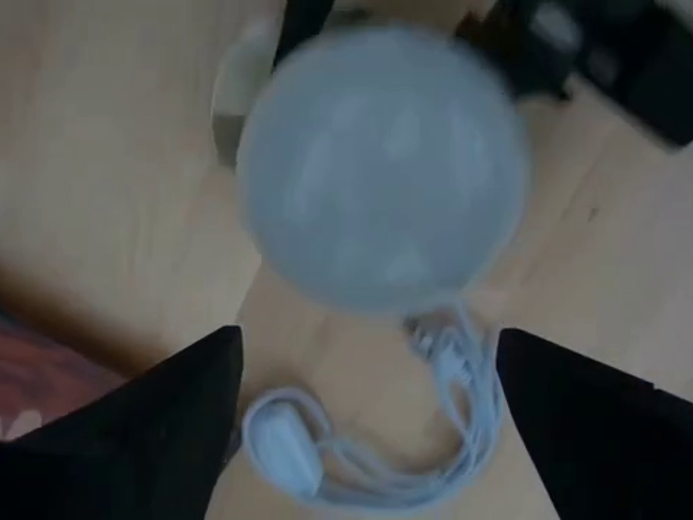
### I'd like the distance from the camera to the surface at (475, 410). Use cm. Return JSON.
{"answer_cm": 27.5}

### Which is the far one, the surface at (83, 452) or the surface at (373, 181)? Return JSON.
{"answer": "surface at (373, 181)"}

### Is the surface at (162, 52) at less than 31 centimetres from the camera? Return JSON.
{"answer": true}

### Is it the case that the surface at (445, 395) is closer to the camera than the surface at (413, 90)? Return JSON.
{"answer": false}

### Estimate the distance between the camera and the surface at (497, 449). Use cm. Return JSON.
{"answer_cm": 28.6}

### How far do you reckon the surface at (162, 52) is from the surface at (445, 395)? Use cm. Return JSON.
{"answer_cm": 22.8}

